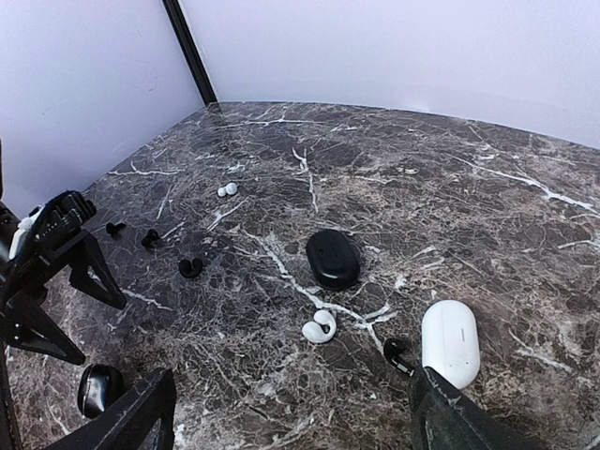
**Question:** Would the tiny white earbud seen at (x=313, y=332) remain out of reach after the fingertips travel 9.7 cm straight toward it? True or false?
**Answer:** true

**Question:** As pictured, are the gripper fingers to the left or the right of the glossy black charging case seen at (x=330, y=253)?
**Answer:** left

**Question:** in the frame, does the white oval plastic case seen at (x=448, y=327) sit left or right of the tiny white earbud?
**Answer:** right

